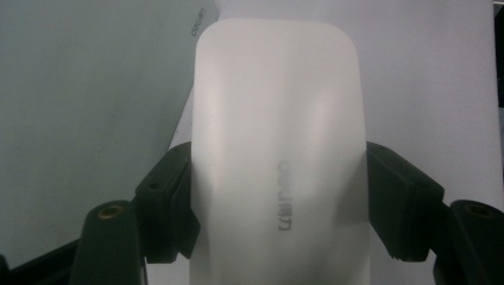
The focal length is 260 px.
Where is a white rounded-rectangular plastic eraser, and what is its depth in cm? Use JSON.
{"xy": [278, 202], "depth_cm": 7.7}
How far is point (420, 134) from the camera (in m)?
0.147
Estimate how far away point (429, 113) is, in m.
0.151
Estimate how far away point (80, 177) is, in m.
0.110
